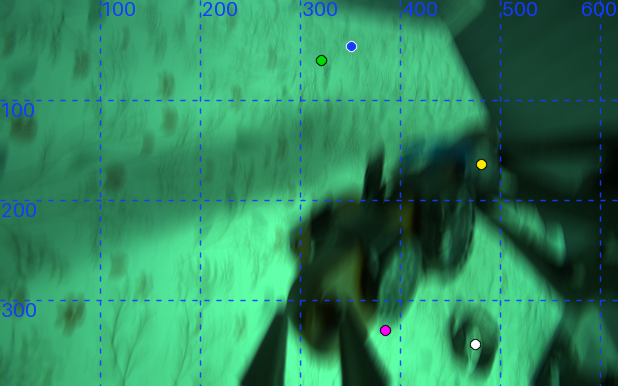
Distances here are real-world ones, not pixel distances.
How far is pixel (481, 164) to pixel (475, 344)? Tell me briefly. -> ~335 mm
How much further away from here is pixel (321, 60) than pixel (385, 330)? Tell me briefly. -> 79 mm farther.
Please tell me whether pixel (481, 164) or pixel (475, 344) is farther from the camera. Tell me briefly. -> Pixel (475, 344) sits farther back.
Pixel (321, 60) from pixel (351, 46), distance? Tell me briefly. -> approx 90 mm
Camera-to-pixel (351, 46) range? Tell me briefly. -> 400 mm.
